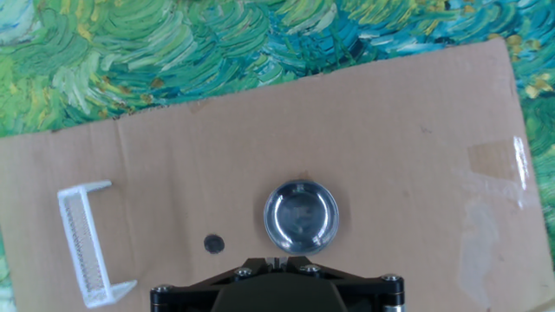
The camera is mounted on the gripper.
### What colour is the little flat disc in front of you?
The little disc is black.

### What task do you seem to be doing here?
Unclear, perhaps moving small objects on cardboard

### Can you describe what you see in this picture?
I see a sheet of cardboard on a colourful painted-style surface, with a shiny round metal dish, a small dark disc and a white frame-like object on it, and my gripper at the bottom edge.

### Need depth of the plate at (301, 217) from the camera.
About 41.3 cm.

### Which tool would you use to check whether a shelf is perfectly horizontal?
A spirit level

